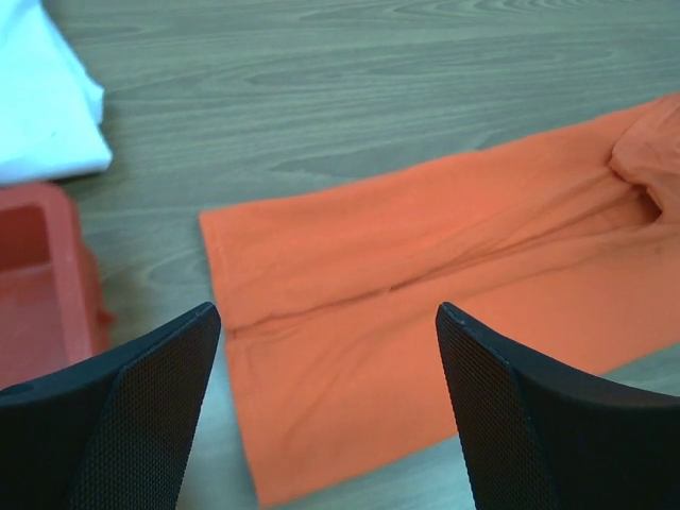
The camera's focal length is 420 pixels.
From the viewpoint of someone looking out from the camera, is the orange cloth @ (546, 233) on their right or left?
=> Right
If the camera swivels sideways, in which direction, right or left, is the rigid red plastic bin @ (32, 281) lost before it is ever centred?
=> Right
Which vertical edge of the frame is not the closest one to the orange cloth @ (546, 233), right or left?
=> Left
